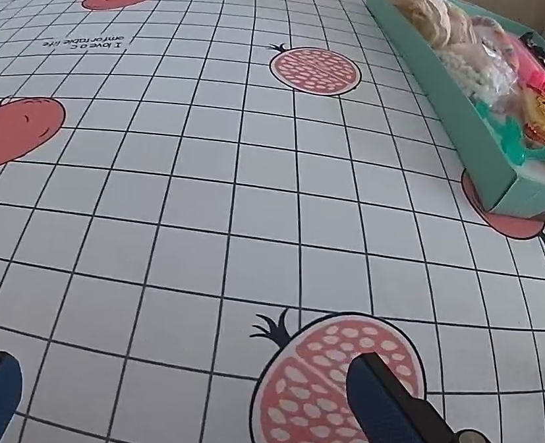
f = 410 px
Tell me which of point (441,408) and point (133,95) is more distant from the lens.
Answer:
Point (133,95).
How far from the camera would you say point (41,250) is?
Answer:
Roughly 14.4 cm.
need distance point (441,408) to point (240,198)
Answer:
Roughly 12.1 cm.
how far between point (56,282) and point (24,129)
Answer:
Roughly 10.8 cm.
How far is point (133,95) away from point (184,343)?
Answer:
Roughly 15.3 cm.
the depth at point (240,198)?
Answer:
Roughly 17.8 cm.
Let me know the depth of point (56,282).
Answer:
Roughly 13.7 cm.
Tell me the distance from the viewpoint to point (184,343).
Answer:
Roughly 13.2 cm.
